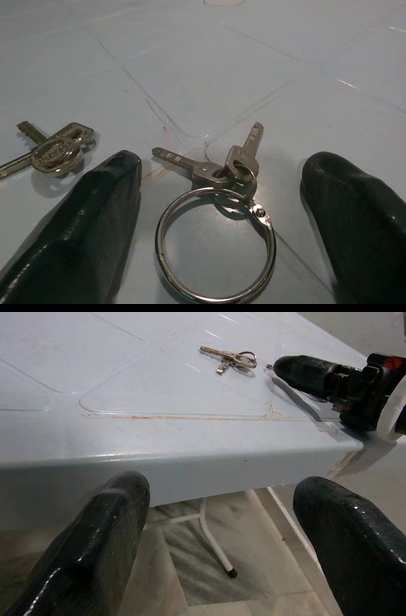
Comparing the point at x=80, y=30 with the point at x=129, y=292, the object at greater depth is the point at x=80, y=30.
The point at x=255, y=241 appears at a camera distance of 9 centimetres.
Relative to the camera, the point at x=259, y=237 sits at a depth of 9 centimetres.
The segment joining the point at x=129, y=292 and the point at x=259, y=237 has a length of 5 centimetres.
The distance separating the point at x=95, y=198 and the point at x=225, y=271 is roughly 5 centimetres.
